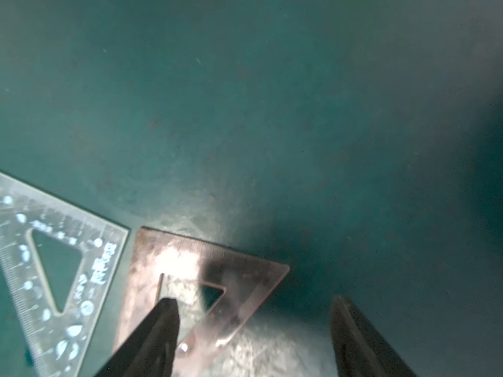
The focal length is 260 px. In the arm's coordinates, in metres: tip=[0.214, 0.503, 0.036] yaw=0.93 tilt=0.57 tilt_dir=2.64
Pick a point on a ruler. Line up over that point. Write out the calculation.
Ruler: at (21, 209)
Going straight down, the gripper lands at: (251, 294)
Offset right in the picture ≈ -0.118 m
Offset up in the picture ≈ 0.034 m
Picture right, in the arm's axes = (cos(yaw), sin(yaw)) = (cos(0.93), sin(0.93)) = (0.598, 0.802)
Picture up, in the arm's axes = (-sin(yaw), cos(yaw)) = (-0.802, 0.598)
Move = offset right · picture right + offset up · picture up = -0.118 · (0.598, 0.802) + 0.034 · (-0.802, 0.598) = (-0.098, -0.074) m
Target = tip + move = (0.214, 0.503) + (-0.098, -0.074) = (0.116, 0.429) m
Length of the move = √((-0.098)² + (-0.074)²) = 0.123 m
Already lined up (within 0.02 m)? 0.123 ≥ 0.02, so no
